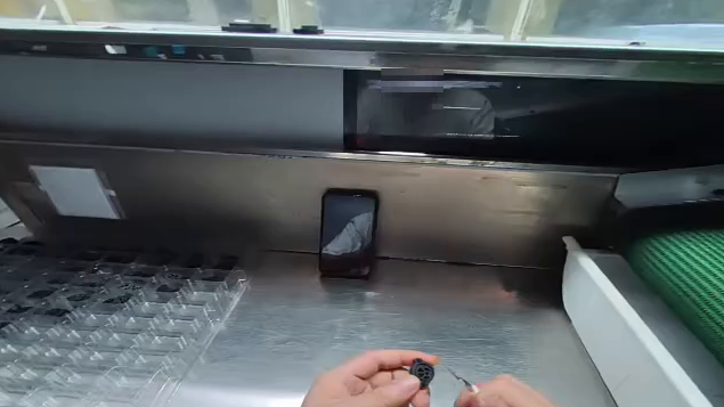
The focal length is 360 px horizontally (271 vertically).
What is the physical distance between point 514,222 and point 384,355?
34.5 cm

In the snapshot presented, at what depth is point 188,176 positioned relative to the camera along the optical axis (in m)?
0.543

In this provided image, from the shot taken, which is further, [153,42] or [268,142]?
[268,142]

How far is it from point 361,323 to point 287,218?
0.235 meters

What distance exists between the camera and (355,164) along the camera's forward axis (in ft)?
1.649

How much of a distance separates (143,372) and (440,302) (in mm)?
378

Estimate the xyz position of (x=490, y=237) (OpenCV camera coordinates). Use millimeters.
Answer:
(192, 67, 533)

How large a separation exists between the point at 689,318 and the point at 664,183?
9.60 inches

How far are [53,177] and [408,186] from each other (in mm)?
513

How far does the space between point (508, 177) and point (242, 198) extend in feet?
1.209

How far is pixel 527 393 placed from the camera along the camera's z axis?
230 millimetres

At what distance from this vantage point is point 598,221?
0.511 meters

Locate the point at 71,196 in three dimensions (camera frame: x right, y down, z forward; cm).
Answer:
(-43.5, -1.1, 55.8)

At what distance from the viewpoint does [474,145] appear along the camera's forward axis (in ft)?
3.514

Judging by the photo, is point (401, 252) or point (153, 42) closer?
point (153, 42)

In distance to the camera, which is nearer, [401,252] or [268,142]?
[268,142]

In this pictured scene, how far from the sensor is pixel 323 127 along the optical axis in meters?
0.508

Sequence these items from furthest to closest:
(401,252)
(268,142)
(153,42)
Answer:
1. (401,252)
2. (268,142)
3. (153,42)

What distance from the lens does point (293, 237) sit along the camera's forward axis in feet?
1.798

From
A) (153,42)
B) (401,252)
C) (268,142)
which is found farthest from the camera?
(401,252)

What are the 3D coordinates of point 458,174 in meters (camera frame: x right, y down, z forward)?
(0.120, -0.045, 0.471)

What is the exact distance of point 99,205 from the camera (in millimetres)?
562

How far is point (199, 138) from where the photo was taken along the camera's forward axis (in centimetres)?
51.0
